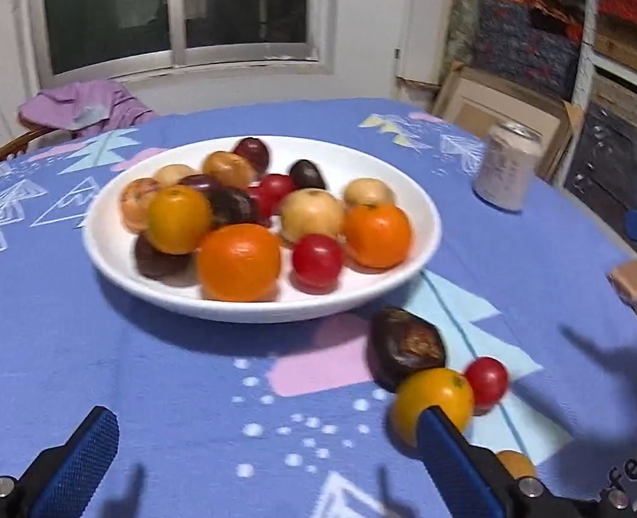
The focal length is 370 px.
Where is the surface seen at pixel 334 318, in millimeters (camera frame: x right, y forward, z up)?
(10, 214, -35)

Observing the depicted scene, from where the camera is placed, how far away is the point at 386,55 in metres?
1.36

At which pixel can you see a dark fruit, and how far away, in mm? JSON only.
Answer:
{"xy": [405, 347], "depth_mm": 175}

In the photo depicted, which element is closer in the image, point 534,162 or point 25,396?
point 25,396

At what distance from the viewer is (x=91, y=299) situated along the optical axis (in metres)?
0.20

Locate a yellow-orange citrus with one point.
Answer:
(426, 402)

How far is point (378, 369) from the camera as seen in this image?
0.577 ft

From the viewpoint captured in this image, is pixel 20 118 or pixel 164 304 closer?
pixel 164 304

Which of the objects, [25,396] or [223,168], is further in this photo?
[223,168]

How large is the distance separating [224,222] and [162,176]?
0.09 m

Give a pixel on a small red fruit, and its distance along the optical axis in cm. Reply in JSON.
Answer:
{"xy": [487, 380], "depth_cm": 16.2}

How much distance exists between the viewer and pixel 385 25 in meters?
1.28

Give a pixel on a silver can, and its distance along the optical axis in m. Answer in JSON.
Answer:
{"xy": [507, 166], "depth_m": 0.339}

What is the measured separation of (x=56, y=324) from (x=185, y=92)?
49.28 inches

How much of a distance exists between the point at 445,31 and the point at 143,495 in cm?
177.1

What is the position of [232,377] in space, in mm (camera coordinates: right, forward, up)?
(-43, 173, -59)

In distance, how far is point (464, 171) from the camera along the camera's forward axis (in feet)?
1.45

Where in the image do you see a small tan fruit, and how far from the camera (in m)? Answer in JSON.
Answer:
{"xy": [515, 461], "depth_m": 0.125}

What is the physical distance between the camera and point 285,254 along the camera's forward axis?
246mm

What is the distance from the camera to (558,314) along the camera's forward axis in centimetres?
24.0

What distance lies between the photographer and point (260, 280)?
18.3cm

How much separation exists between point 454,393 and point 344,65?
4.844ft

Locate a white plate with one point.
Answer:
[130,275]
